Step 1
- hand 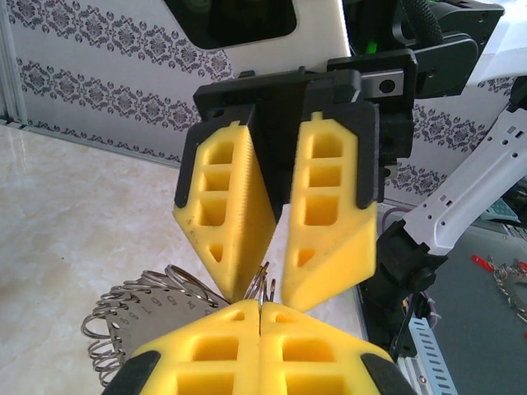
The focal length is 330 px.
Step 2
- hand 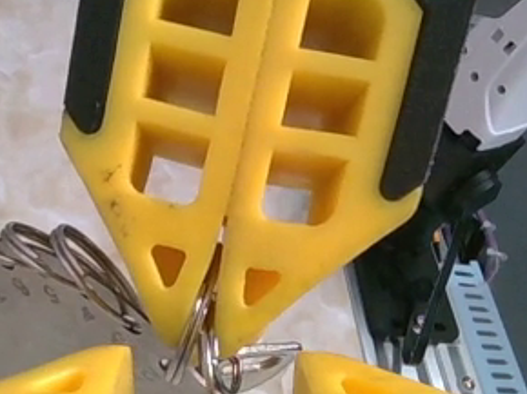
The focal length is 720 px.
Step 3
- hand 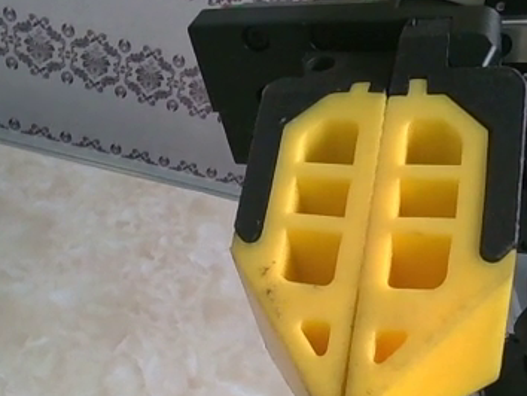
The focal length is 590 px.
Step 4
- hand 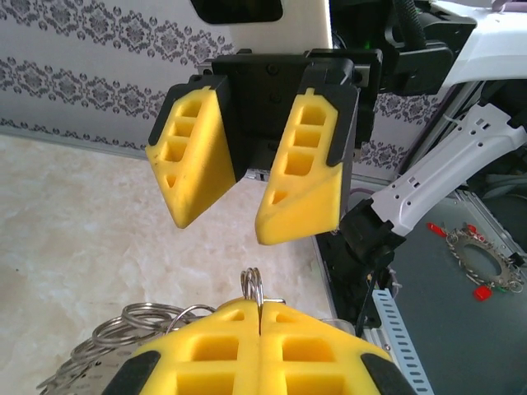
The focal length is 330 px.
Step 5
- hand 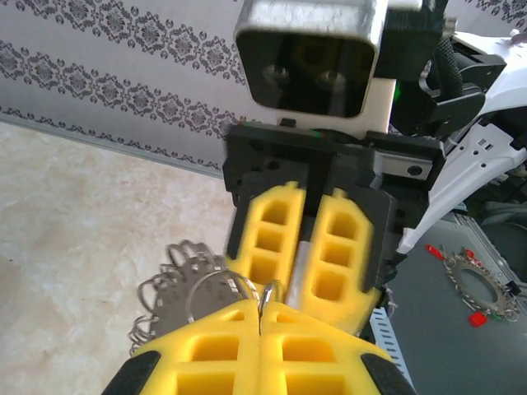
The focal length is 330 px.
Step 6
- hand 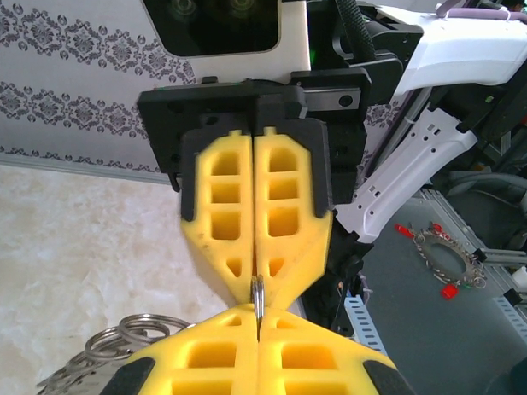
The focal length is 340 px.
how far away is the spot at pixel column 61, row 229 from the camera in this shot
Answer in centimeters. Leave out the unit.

50.8

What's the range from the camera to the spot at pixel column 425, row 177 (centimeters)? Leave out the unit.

43.1

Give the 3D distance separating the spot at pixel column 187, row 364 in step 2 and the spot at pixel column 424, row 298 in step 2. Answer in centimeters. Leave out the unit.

46.0

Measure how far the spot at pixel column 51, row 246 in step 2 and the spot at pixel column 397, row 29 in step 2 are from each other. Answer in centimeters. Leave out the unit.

6.5

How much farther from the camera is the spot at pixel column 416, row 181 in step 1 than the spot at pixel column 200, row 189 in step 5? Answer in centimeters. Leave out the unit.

14.5

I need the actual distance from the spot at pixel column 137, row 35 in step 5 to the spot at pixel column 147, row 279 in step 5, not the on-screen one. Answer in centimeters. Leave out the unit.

42.9

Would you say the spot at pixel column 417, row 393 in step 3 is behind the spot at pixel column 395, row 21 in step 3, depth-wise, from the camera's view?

no

